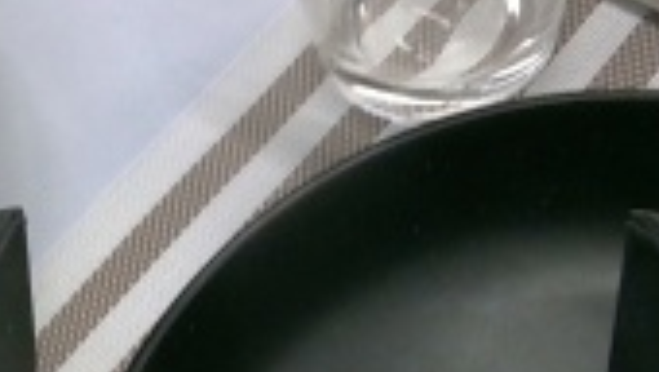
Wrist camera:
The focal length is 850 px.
Estimate the distance from the camera to the point at (374, 29).
about 184 mm
In this picture, how far from the camera is the point at (389, 125)?
about 219 mm
Depth to the point at (354, 211), please.
about 184 mm
Estimate how far from the lens the point at (273, 122) is.
about 225 mm
Please tell me the depth of the point at (467, 5) as seen from the camera.
about 175 mm
How far into the scene is the point at (199, 327), counting from the camera?
about 173 mm
Distance, the point at (467, 5) to the point at (389, 125)?
about 50 mm
What is the Euclidean distance between the point at (219, 149) and the point at (354, 211)?
about 54 mm
